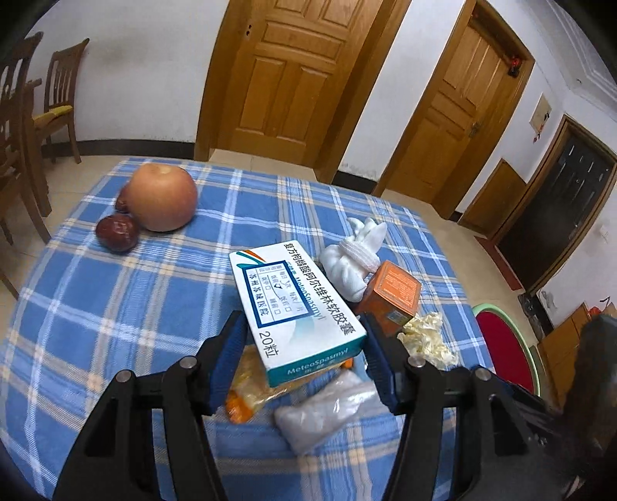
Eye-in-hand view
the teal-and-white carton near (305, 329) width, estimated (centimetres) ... 4.7
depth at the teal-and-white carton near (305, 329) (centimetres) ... 10.3
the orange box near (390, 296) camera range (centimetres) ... 18.4
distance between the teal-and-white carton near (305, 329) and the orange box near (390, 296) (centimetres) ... 10.8
